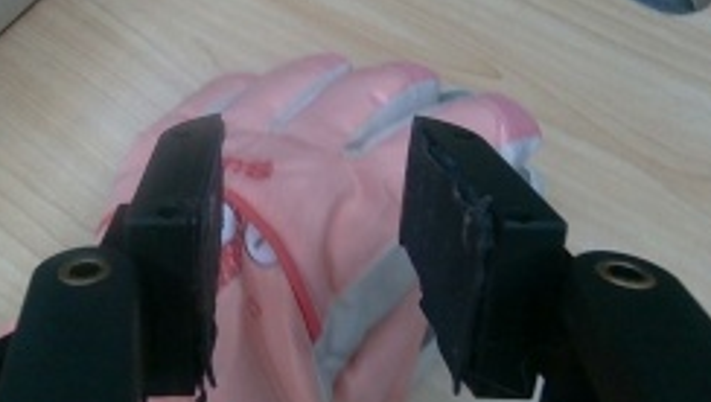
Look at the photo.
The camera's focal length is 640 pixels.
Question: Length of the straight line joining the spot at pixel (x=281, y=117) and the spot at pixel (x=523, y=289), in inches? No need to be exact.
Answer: 4 inches

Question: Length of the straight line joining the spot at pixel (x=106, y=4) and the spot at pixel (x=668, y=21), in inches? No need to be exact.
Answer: 10 inches

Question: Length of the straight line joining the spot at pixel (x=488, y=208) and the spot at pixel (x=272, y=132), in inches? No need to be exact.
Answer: 4 inches

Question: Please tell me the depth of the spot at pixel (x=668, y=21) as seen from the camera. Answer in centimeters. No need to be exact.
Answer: 31 centimeters

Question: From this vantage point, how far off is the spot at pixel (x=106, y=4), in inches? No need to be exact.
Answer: 11 inches

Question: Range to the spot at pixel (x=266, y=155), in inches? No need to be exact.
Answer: 6 inches

